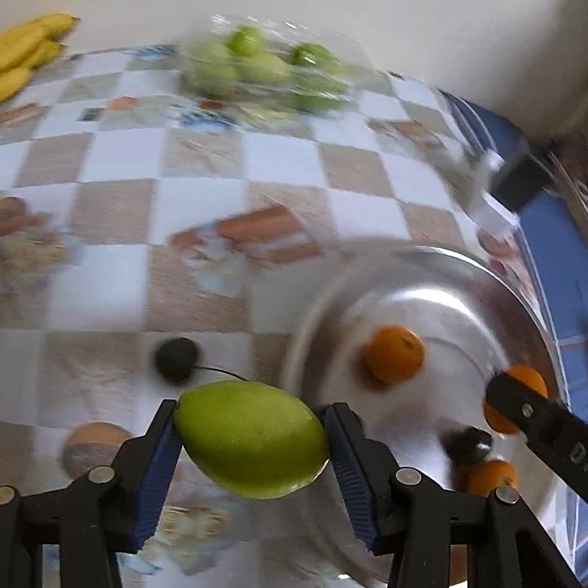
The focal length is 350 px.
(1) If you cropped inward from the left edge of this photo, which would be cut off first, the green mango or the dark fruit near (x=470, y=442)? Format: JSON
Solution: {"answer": "the green mango"}
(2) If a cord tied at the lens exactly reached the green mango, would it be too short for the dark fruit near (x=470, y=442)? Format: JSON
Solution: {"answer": "yes"}
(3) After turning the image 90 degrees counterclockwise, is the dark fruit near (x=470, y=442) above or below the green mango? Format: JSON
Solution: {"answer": "above"}
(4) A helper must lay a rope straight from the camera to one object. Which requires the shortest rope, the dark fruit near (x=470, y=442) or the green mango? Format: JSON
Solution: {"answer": "the green mango"}
